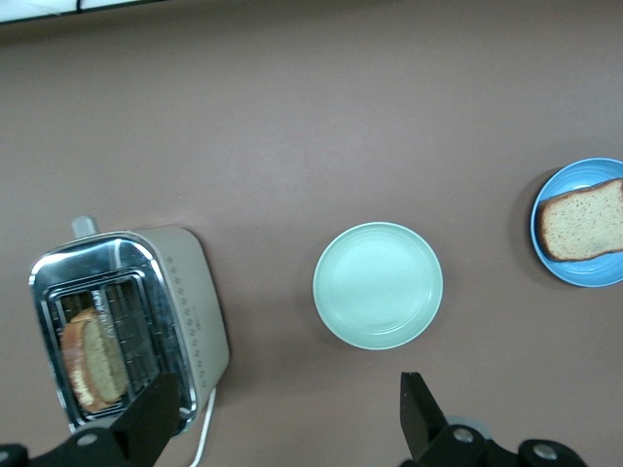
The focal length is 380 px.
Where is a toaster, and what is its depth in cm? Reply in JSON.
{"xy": [146, 279], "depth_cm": 41.7}
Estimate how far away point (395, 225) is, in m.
0.572
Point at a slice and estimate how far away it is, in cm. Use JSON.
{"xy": [578, 221], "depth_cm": 56.9}
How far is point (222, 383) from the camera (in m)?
0.612
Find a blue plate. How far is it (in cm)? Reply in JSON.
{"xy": [602, 271], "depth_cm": 58.5}
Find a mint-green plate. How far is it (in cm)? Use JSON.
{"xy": [377, 277], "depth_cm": 59.3}
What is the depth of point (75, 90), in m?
0.578
